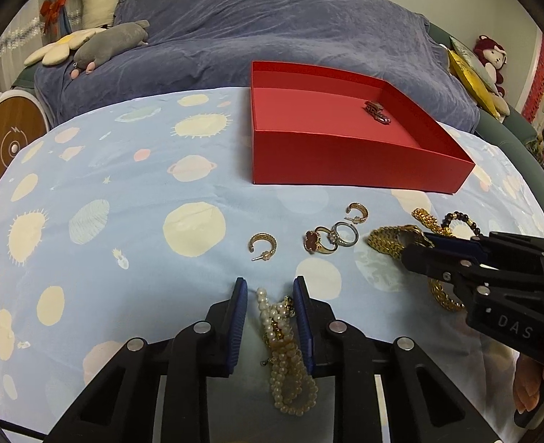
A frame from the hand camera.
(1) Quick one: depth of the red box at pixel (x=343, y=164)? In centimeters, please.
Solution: 16.7 cm.
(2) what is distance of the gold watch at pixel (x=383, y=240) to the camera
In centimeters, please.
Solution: 14.7 cm.
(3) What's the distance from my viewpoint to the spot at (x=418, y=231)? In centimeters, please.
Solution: 13.7 cm.
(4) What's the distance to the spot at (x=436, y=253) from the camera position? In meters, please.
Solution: 0.107 m.
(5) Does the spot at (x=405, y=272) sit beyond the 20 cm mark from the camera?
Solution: No.
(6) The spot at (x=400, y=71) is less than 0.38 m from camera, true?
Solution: No.
